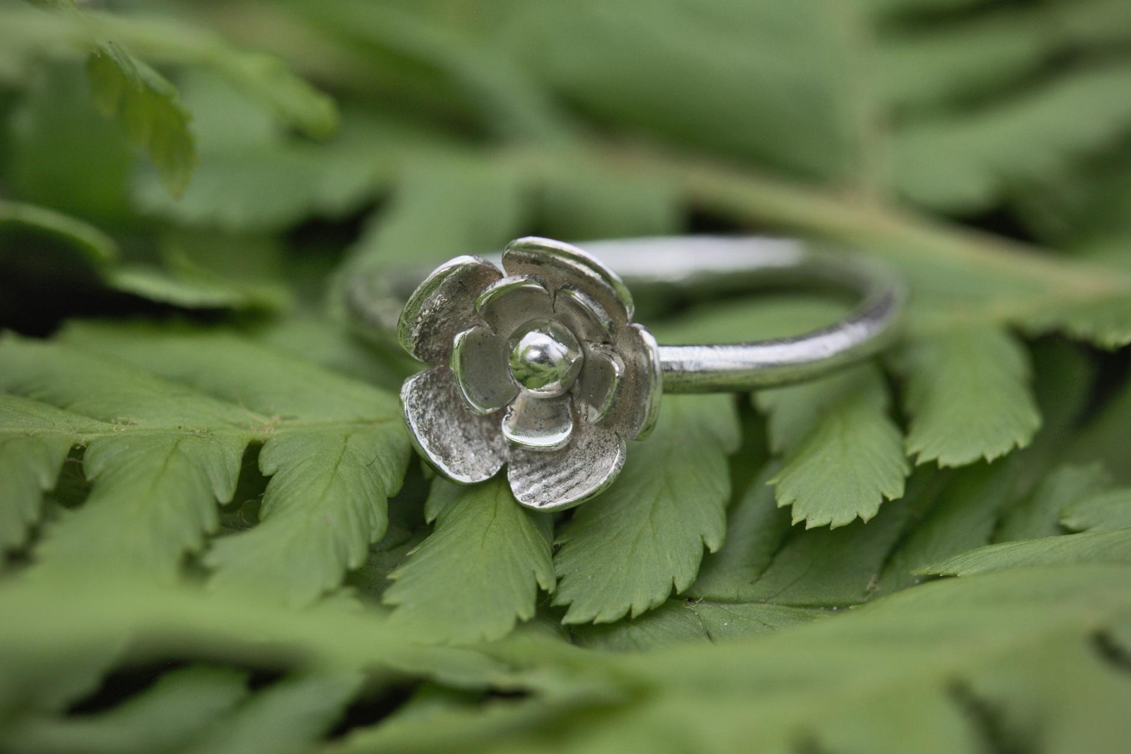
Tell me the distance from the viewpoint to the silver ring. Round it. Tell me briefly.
Somewhere near 5 centimetres.
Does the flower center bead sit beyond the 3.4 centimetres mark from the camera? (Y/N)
Y.
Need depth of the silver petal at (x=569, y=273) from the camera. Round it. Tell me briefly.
About 5 centimetres from the camera.
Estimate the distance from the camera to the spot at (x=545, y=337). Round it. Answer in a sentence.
The camera is 5 centimetres from the spot at (x=545, y=337).
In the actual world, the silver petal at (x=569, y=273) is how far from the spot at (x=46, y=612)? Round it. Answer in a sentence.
It's about 2 centimetres.
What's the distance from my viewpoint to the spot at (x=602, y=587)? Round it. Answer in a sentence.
The depth is 4 centimetres.
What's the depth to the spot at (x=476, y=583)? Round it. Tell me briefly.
4 centimetres, roughly.
